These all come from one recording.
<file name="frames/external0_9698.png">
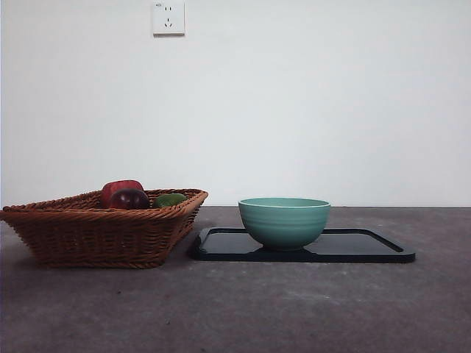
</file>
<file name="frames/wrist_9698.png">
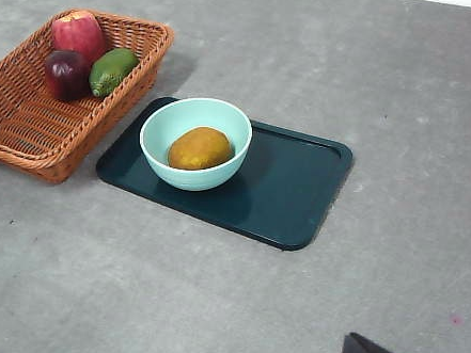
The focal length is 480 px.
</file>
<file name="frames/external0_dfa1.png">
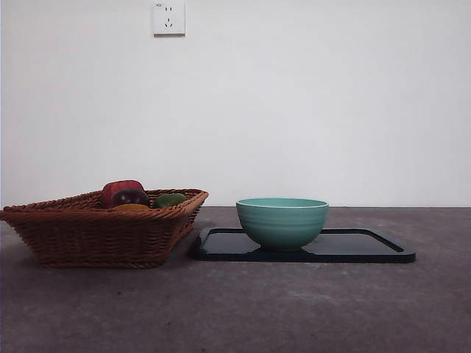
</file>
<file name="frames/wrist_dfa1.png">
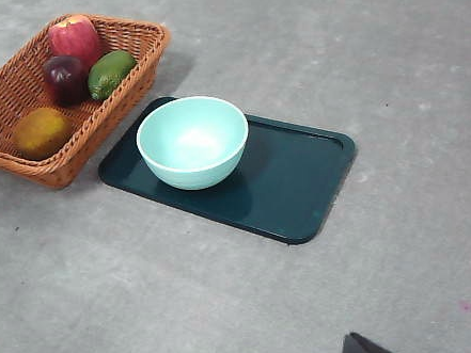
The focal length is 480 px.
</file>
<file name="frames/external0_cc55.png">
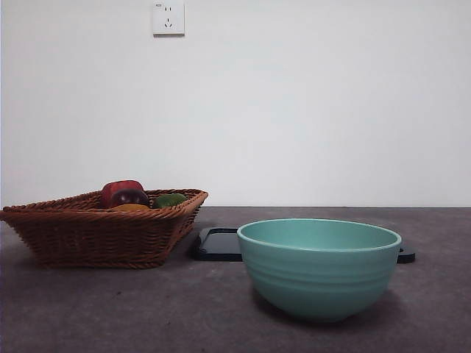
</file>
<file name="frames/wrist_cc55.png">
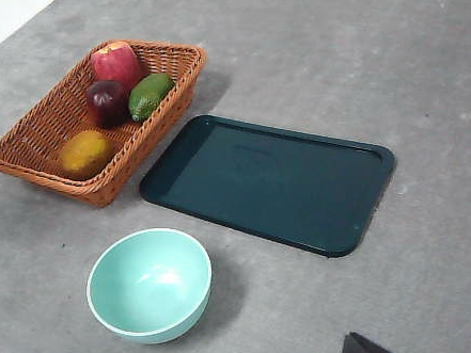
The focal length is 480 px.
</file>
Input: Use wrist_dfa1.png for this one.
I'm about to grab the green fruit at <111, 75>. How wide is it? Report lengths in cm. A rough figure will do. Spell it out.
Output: Four centimetres
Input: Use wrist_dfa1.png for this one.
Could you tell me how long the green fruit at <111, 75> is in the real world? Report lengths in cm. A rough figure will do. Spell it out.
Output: Eight centimetres
